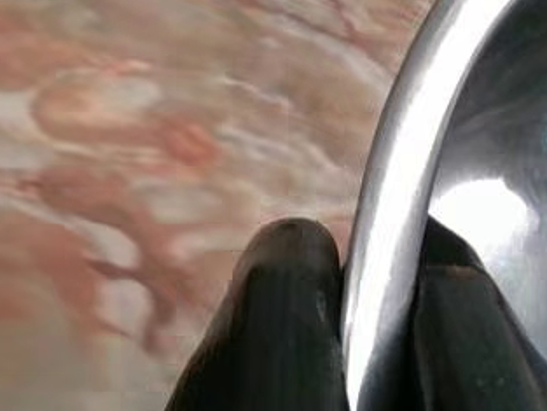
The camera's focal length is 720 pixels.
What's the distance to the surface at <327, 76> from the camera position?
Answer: About 56.8 cm.
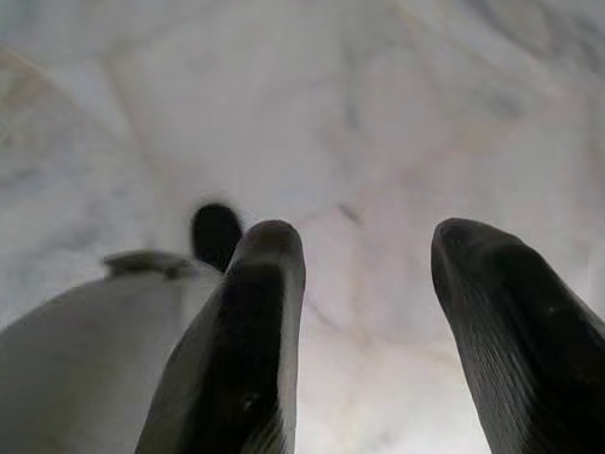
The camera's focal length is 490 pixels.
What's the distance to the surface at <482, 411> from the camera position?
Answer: About 8.3 cm.
